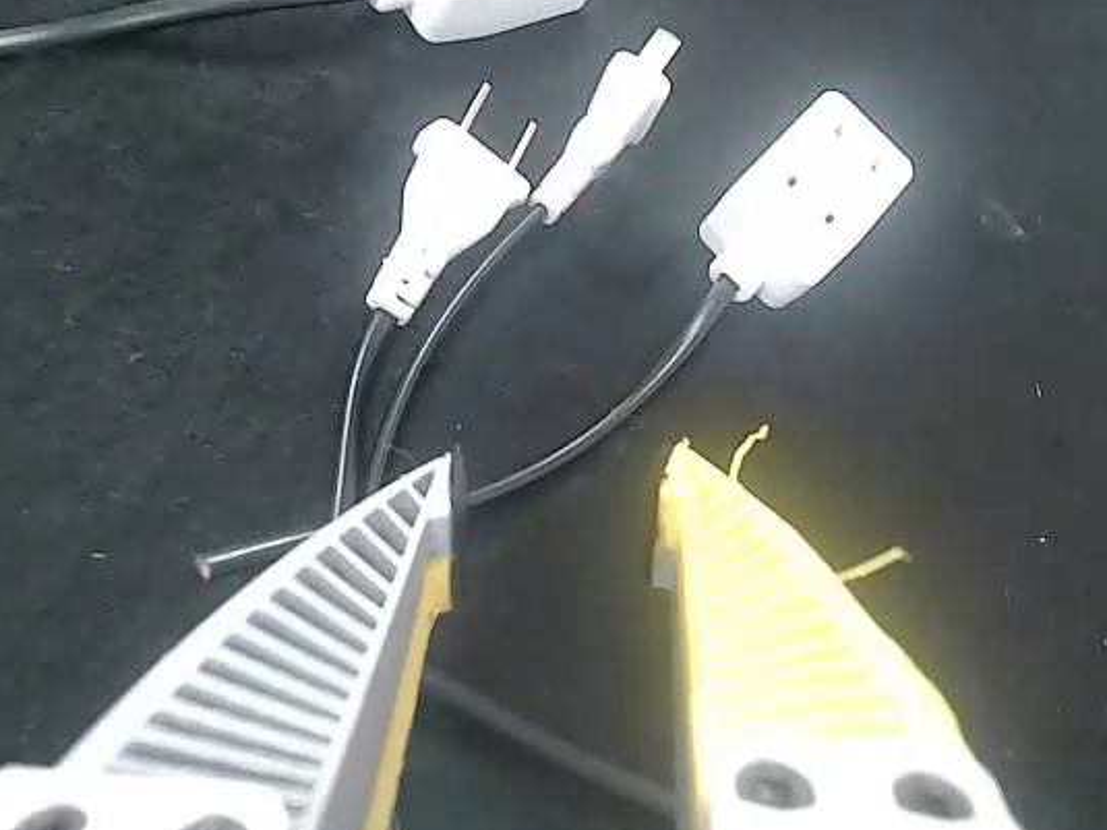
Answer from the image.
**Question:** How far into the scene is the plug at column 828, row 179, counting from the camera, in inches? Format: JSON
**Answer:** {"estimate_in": 8.5}

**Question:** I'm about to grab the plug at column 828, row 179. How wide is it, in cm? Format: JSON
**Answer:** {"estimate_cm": 2.9}

